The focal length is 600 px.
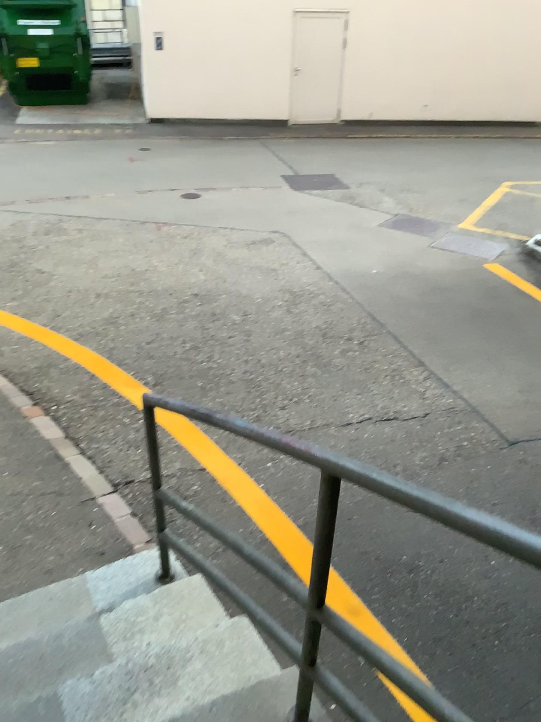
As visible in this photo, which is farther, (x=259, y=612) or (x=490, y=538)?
(x=259, y=612)

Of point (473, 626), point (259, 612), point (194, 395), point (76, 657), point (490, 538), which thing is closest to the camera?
point (490, 538)

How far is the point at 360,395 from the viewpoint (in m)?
3.98

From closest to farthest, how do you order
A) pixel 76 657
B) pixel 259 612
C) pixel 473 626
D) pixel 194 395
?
pixel 259 612 < pixel 76 657 < pixel 473 626 < pixel 194 395

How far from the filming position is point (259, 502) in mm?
1972

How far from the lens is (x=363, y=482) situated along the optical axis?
3.41ft

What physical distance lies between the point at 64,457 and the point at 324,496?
97.5 inches

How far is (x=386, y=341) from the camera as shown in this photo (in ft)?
15.1

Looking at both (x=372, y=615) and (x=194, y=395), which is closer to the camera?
(x=372, y=615)

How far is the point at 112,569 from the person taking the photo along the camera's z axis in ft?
8.56

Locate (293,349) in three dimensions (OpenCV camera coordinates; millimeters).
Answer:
(177, -26, 4484)

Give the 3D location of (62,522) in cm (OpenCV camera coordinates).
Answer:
(-102, 83, 294)

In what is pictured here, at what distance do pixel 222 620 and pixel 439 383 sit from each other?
96.6 inches

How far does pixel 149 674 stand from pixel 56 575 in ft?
2.87

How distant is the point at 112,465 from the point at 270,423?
98 centimetres

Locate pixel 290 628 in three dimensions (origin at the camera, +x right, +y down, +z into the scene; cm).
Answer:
(8, 109, 237)

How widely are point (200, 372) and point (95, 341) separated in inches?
36.4

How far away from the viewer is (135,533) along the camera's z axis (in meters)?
2.87

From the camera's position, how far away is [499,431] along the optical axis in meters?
3.63

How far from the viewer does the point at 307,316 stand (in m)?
4.93

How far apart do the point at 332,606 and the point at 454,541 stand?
715 mm

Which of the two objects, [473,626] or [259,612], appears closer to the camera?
[259,612]

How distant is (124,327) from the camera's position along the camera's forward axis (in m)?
4.69
